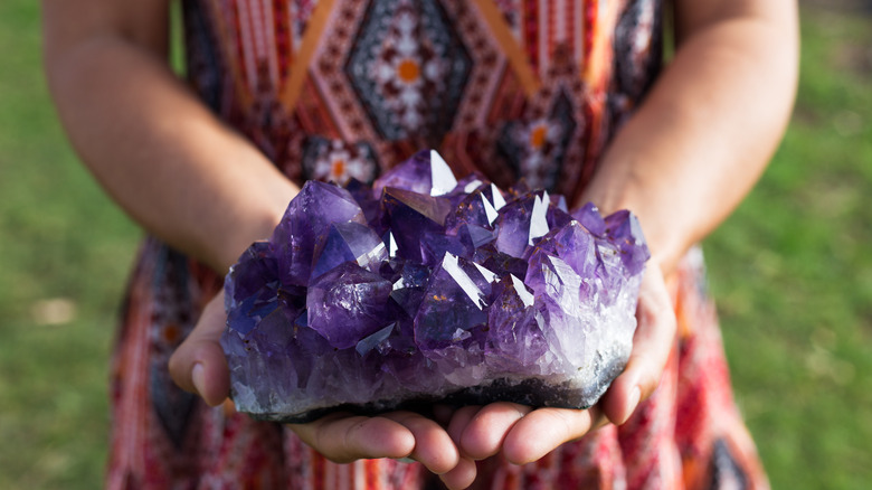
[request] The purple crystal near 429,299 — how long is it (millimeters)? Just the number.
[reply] 180
